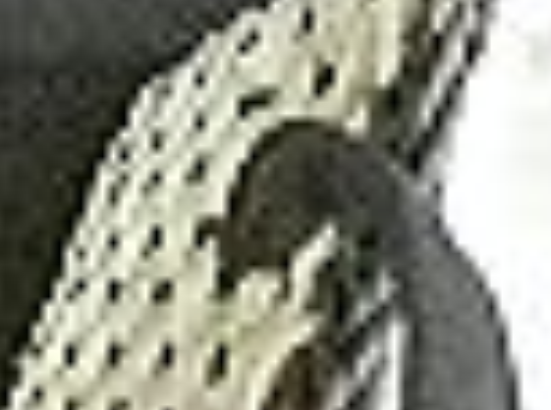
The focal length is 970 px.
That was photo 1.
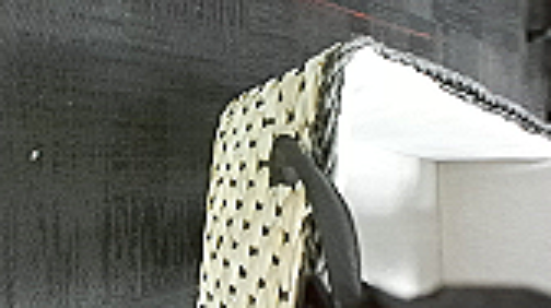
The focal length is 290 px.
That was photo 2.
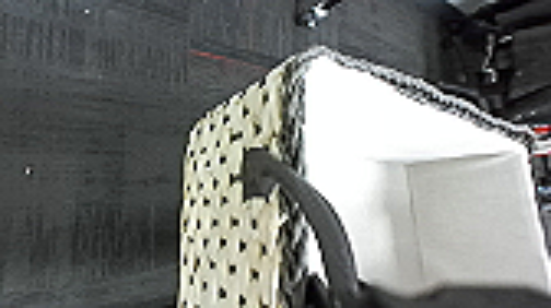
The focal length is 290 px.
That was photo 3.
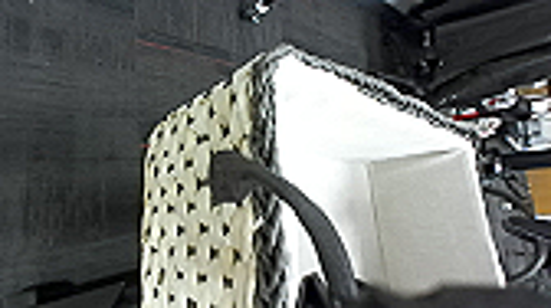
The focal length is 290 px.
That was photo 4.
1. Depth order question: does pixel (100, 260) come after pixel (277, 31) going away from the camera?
Nope.
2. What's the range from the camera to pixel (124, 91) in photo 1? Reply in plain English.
Approximately 329 millimetres.
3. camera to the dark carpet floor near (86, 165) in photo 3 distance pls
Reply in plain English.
I'd say 645 millimetres.
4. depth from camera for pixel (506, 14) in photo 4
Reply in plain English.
That's 1241 millimetres.
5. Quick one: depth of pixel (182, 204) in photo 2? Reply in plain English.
It's roughly 512 millimetres from the lens.
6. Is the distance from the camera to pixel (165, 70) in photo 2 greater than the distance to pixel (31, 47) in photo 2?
Yep.
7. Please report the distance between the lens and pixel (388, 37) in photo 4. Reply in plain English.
Around 1912 millimetres.
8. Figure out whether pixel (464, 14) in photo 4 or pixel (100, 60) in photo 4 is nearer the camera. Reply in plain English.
Pixel (100, 60) in photo 4 is closest.
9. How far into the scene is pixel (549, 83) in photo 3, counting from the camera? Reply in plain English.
It's roughly 1153 millimetres from the lens.
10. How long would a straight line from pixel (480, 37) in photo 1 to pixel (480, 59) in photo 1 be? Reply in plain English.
Close to 4 millimetres.
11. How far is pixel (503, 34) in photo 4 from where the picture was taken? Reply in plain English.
Pixel (503, 34) in photo 4 sits about 1241 millimetres away.
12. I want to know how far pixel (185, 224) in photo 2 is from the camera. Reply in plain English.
About 516 millimetres from the camera.
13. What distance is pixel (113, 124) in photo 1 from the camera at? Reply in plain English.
The camera is 325 millimetres from pixel (113, 124) in photo 1.
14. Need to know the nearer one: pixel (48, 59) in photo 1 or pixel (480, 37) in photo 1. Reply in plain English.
Pixel (480, 37) in photo 1 is closer to the camera.
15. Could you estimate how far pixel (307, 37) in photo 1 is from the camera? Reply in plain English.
The camera is 214 millimetres from pixel (307, 37) in photo 1.
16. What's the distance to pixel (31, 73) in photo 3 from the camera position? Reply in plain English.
It's 604 millimetres away.
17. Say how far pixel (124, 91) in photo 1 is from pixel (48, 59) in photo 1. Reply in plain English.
About 28 millimetres apart.
